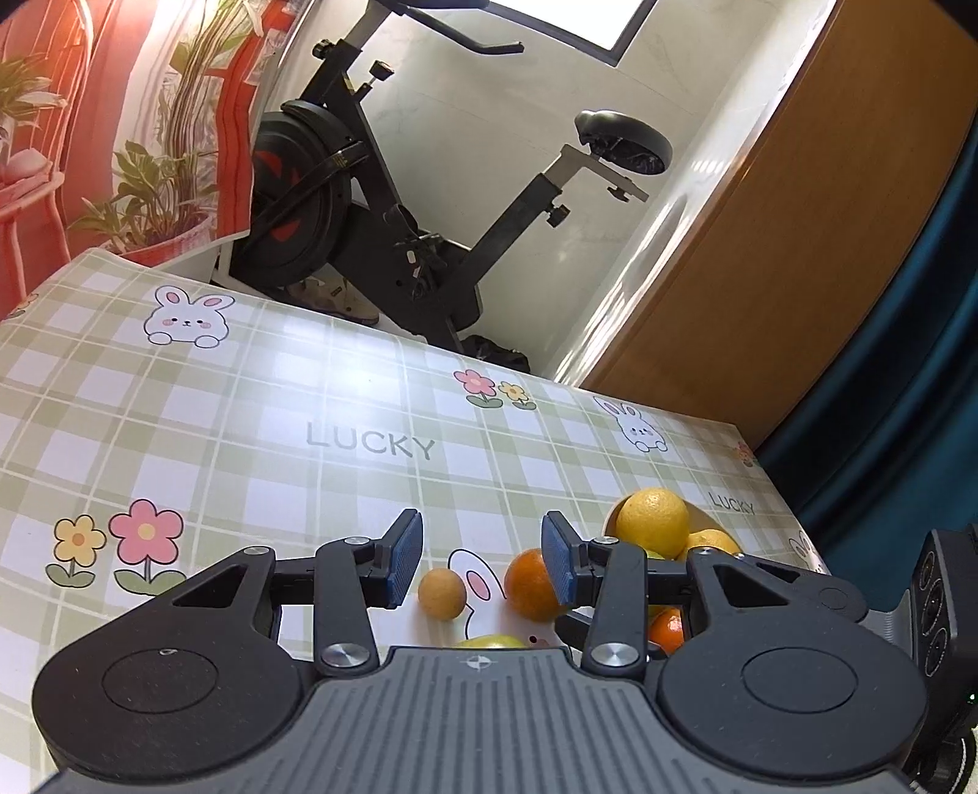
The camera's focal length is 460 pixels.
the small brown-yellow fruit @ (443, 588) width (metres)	0.025
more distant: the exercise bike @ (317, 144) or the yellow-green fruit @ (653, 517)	exercise bike
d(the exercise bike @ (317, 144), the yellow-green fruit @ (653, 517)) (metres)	1.018
